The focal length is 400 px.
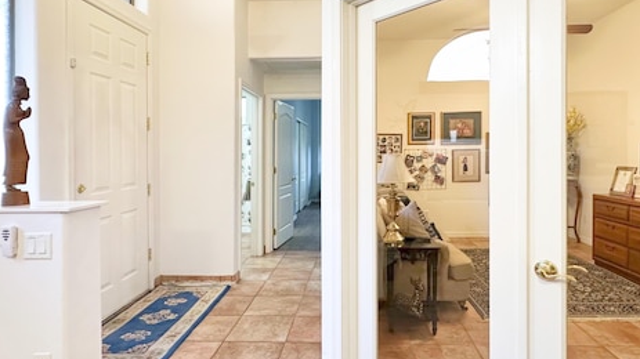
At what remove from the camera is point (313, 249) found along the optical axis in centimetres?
583

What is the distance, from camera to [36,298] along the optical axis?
1.83 meters

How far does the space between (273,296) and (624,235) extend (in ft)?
9.82

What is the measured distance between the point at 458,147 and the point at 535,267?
541mm

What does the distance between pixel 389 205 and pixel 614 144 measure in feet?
3.02

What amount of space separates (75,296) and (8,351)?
0.37 meters

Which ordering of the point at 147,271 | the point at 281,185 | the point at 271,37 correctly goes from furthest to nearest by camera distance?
the point at 281,185 > the point at 271,37 > the point at 147,271

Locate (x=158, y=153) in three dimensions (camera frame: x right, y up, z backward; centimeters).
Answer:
(-168, 27, -408)

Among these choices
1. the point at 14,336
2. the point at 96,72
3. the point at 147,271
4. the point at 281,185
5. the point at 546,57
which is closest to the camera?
the point at 546,57

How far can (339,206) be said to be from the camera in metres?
2.03

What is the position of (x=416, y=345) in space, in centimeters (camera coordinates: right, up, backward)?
(45, -77, -198)

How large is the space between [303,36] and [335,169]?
303 centimetres

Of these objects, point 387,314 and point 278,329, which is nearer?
point 387,314

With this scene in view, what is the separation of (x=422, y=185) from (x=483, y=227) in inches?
13.7

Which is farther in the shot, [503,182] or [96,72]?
[96,72]

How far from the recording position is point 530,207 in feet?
4.75

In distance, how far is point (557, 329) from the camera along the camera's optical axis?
1417 millimetres

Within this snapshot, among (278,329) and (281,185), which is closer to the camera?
(278,329)

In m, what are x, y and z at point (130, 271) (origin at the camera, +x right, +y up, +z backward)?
(-1.70, -0.82, -3.58)

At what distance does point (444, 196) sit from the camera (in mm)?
1830

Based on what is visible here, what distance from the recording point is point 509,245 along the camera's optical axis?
1.53 m

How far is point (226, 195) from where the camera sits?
164 inches

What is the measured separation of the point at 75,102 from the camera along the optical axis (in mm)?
2814
